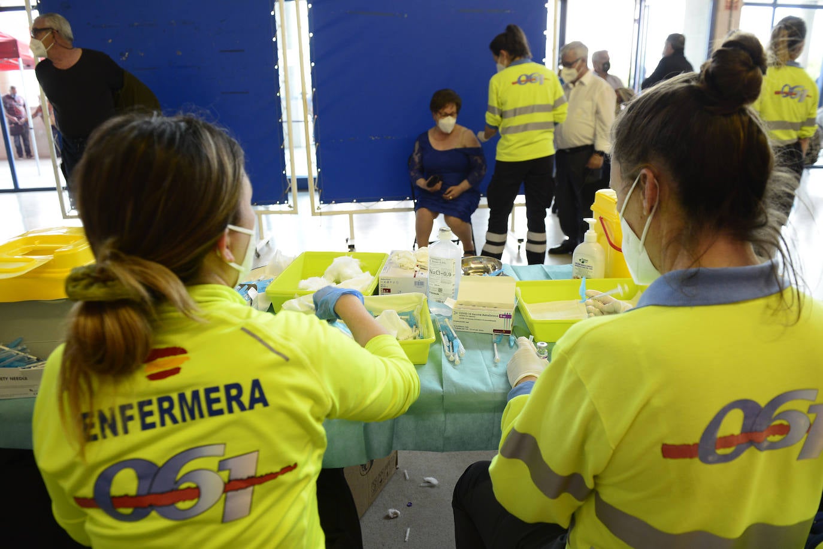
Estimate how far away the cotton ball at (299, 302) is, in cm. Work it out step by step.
Opposite edges: (281, 307), (313, 304)
Real span ≈ 8.6 cm
Apparent span = √((313 - 281)² + (307 - 304)²) = 32 px
Focal length ≈ 520 px
Distance from the camera = focal length · real span / apparent span = 520 · 8.6 / 32 = 139.8 cm
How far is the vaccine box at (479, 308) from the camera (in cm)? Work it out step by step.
Opposite edges: (453, 305), (515, 305)
Real span ≈ 15.9 cm
Apparent span = 515 - 453 = 62 px
Distance from the camera = focal length · real span / apparent span = 520 · 15.9 / 62 = 133.4 cm
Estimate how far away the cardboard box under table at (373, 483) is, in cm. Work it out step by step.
Opposite edges: (346, 479), (397, 461)
Real span ≈ 18.2 cm
Apparent span = √((397 - 346)² + (479 - 461)²) = 54 px
Distance from the camera = focal length · real span / apparent span = 520 · 18.2 / 54 = 175.3 cm
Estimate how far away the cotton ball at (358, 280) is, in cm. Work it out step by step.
Opposite edges: (338, 287), (370, 273)
Real span ≈ 10.2 cm
Apparent span = √((370 - 338)² + (287 - 273)²) = 35 px
Distance from the camera = focal length · real span / apparent span = 520 · 10.2 / 35 = 151.5 cm
